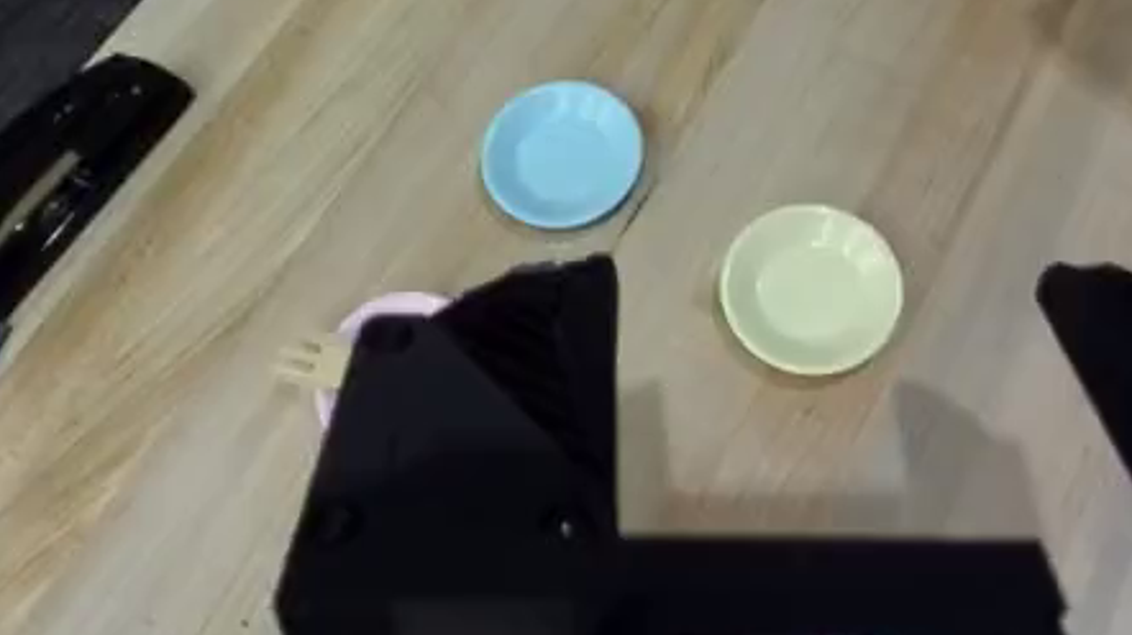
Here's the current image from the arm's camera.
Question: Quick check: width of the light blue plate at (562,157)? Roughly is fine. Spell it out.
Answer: Eight centimetres.

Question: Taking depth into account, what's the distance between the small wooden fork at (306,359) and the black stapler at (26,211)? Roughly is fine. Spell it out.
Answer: Sixteen centimetres.

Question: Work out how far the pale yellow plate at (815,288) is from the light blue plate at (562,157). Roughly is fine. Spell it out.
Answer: Fourteen centimetres.

